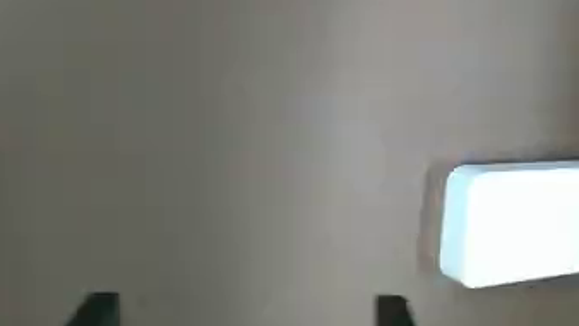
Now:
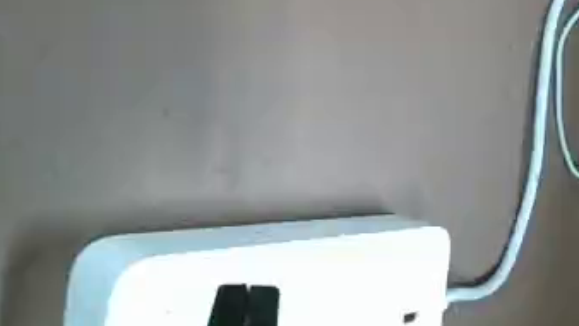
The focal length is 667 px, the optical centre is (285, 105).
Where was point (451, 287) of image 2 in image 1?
out of view
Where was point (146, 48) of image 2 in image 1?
[473, 81]
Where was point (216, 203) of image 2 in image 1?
[504, 152]
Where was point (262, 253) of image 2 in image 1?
[531, 174]
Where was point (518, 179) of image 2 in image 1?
out of view
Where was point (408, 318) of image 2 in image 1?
out of view
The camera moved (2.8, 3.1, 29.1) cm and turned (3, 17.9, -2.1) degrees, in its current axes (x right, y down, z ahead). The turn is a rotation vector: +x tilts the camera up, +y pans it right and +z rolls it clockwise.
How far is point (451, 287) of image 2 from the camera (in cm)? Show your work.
Match in image 1: out of view, so can't triangulate
Depth by eye ≈ 38.3 cm
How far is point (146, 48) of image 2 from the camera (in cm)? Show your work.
Match in image 1: (473, 81)
Lens distortion: small
Without the rotation = (473, 81) rotated by (-3, -17.9, 2.1) degrees = (260, 119)
Parallax in x = 260 − 146 = 114 px
Pixels from centre = 260 − 285 = -25 px
Depth = (focal length × move right − pixels from centre × move ahead) ÷ parallax = (667 × 2.8 − (-25) × 29.1) ÷ 114 = (1867.6 − (-727.5)) ÷ 114 = 2595.1 ÷ 114 = 22.8 cm
